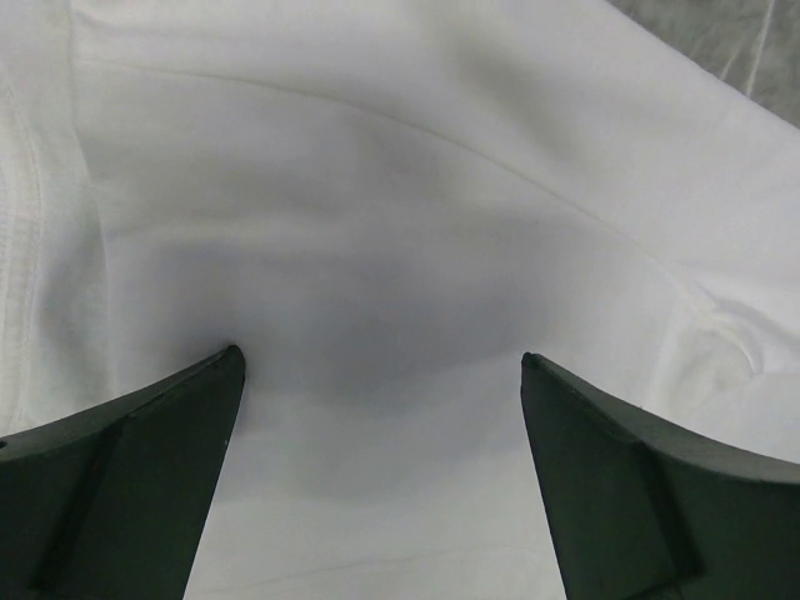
Robot, how far forward along the gripper's pointing direction is the white fabric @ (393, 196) from your fingertips? Tell me briefly.
Answer:
Estimated 3.7 cm.
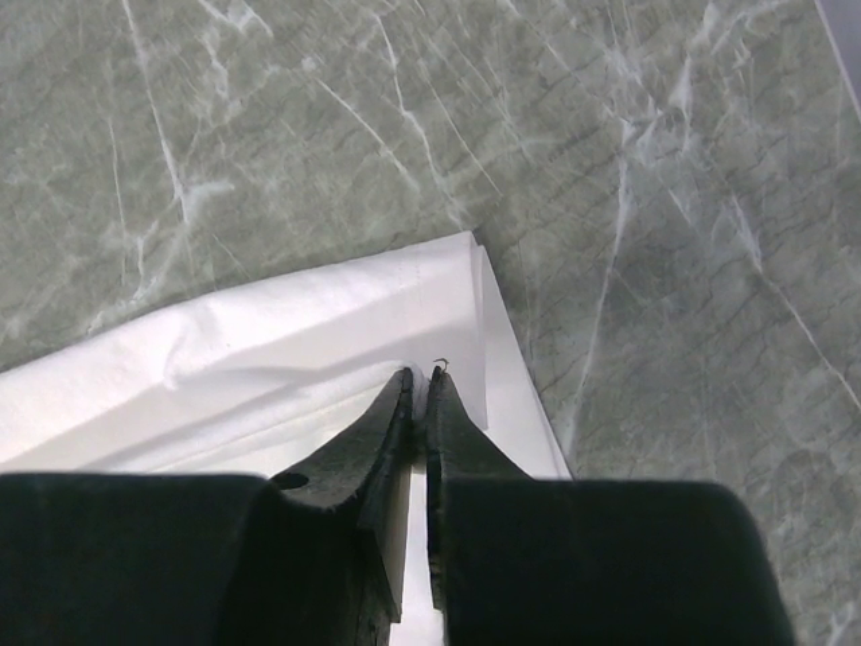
Robot, how far forward along the gripper's pointing direction is the white fabric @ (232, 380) from your fingertips? Tell me briefly.
Answer:
Estimated 3.3 cm.
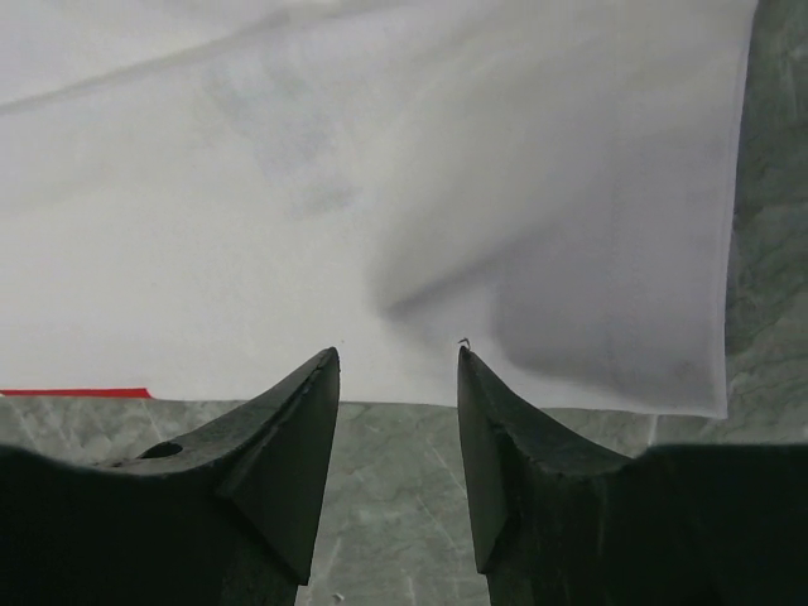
Robot, how far forward along the gripper's pointing direction is the white fabric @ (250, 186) from your fingertips? Tell me briefly.
Answer:
Estimated 5.6 cm.
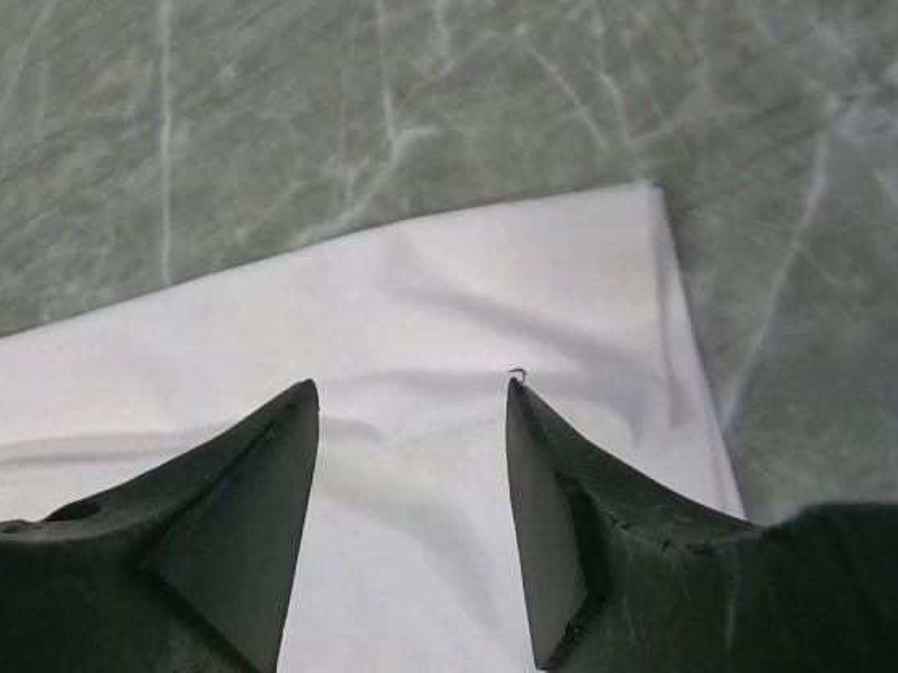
Robot, how far forward along the gripper's pointing direction is the white fabric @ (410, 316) from your fingertips? Tell me briefly.
Answer:
Estimated 9.8 cm.
